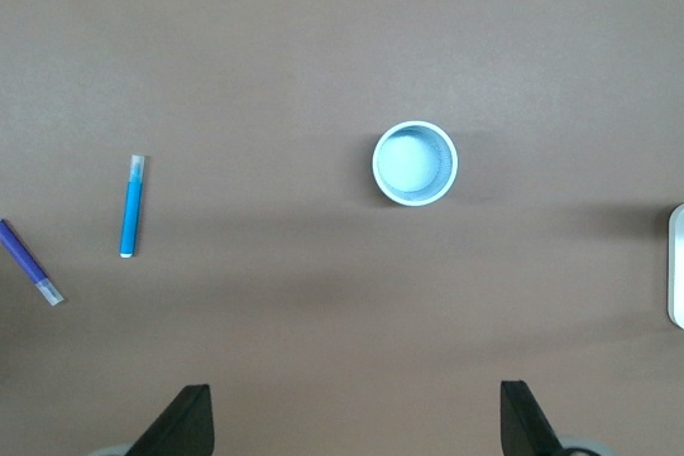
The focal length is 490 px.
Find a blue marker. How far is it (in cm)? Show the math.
Pixel: (138, 161)
Edge pixels: (126, 257), (138, 155)
Size in pixels = sqrt((138 - 126)**2 + (257 - 155)**2) = 103 px
Physical size ~ 13.0 cm
Depth = focal length * physical size / size in pixels = 490 * 13.0 / 103 = 61.8 cm
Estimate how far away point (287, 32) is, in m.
0.591
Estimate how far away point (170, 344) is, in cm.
64.6
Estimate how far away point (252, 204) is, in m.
0.620
